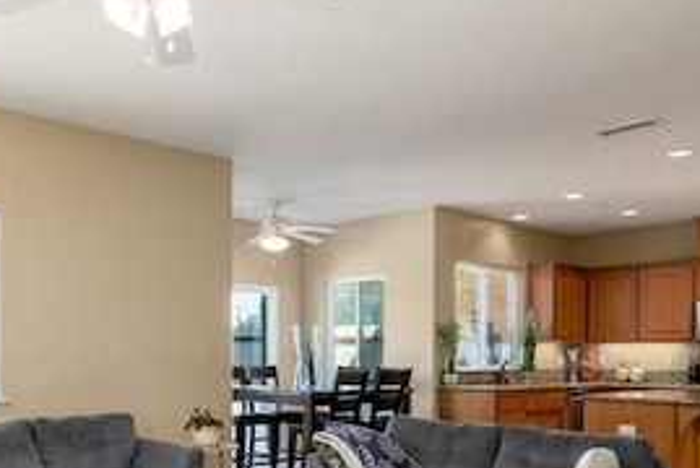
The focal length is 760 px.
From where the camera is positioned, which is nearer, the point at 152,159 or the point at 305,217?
the point at 152,159

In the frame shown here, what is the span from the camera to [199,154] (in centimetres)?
578

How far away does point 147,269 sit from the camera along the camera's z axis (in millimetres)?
5286

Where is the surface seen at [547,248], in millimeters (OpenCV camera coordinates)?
(2260, 235, 9741)

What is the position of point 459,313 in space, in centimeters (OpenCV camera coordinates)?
(111, 88, 849)

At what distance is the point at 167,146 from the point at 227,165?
1.93 feet

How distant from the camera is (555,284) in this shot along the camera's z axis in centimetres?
905

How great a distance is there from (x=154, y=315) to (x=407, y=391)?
9.12 ft

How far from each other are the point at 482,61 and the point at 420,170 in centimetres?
231

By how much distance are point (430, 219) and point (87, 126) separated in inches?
156

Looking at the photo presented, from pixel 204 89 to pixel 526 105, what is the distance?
1.93m

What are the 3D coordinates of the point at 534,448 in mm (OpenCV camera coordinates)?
(873, 1053, 3803)

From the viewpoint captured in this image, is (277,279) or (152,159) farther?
(277,279)

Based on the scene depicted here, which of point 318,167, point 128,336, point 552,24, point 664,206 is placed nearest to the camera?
point 552,24

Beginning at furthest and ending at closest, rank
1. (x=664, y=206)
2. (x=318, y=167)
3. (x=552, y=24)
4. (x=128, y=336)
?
(x=664, y=206)
(x=318, y=167)
(x=128, y=336)
(x=552, y=24)

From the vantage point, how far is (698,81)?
4.70 meters

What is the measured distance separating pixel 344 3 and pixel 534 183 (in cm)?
395

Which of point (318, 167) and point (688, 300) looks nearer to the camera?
point (318, 167)

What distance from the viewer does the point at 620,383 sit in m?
9.22

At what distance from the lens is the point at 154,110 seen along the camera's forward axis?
4.76 m

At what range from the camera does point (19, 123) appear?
4.67m

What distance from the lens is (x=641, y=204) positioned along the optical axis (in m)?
8.14

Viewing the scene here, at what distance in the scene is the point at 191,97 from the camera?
180 inches
